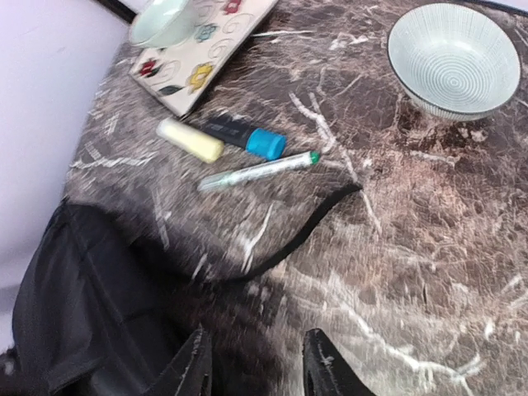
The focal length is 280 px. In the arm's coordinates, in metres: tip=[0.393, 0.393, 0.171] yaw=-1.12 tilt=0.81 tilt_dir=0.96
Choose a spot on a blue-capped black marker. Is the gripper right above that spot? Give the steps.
Blue-capped black marker: pixel (259, 142)
Going straight down, the gripper lands at: (340, 295)
Error right in the picture ≈ -0.067 m
Error up in the picture ≈ 0.148 m
Picture right, in the arm's axes = (cos(yaw), sin(yaw)) = (cos(-1.12), sin(-1.12)) = (0.436, -0.900)
Picture up, in the arm's axes = (-sin(yaw), cos(yaw)) = (0.900, 0.436)
Move = error right × picture right + error up × picture up = -0.067 × (0.436, -0.900) + 0.148 × (0.900, 0.436) = (0.104, 0.125) m
Target = tip + move = (0.393, 0.393) + (0.104, 0.125) = (0.497, 0.518) m
Distance to move = √(0.104² + 0.125²) = 0.163 m
Lined up (within 0.02 m)? 0.163 ≥ 0.02, so no
